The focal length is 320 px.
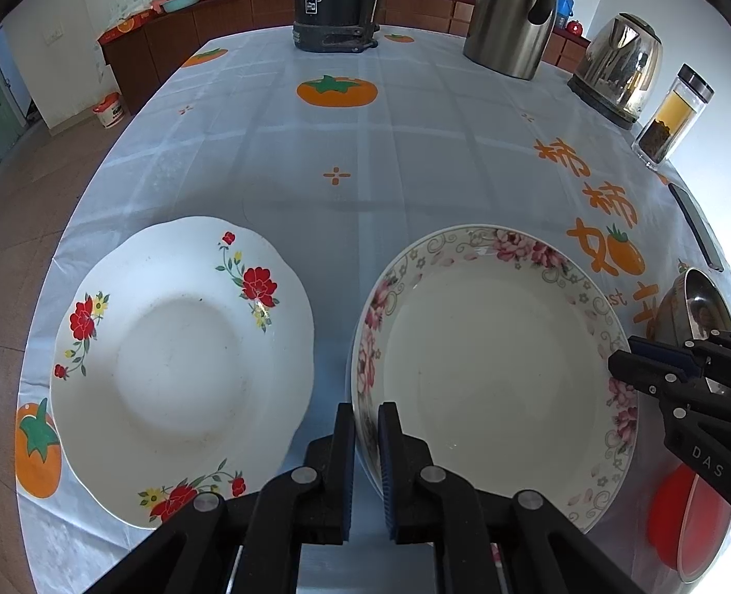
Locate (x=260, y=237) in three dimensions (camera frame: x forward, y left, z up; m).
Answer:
(0.170, 0.058, 0.034)

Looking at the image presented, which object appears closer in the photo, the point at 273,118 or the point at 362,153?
the point at 362,153

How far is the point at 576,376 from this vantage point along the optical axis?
0.520 ft

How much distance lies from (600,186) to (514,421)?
0.301m

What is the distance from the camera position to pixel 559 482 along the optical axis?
0.424 feet

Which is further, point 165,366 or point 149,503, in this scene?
point 165,366

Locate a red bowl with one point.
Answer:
(685, 517)

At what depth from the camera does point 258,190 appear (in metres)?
0.228

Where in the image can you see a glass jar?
(670, 113)

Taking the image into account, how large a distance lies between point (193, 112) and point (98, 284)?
0.253 meters

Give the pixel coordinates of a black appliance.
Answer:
[334, 10]

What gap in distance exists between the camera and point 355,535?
12.9 centimetres

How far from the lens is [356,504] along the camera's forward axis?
13.7 centimetres

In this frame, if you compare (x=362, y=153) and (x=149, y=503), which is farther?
(x=362, y=153)

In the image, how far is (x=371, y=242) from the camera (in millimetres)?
209

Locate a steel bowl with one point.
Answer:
(695, 305)

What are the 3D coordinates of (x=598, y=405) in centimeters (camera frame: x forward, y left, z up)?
(14.7, -14.3, -6.1)

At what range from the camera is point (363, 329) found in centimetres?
13.1

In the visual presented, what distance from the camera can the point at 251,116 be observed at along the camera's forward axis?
0.280m

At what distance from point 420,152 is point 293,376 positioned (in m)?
0.218

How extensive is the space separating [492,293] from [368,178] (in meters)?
0.131
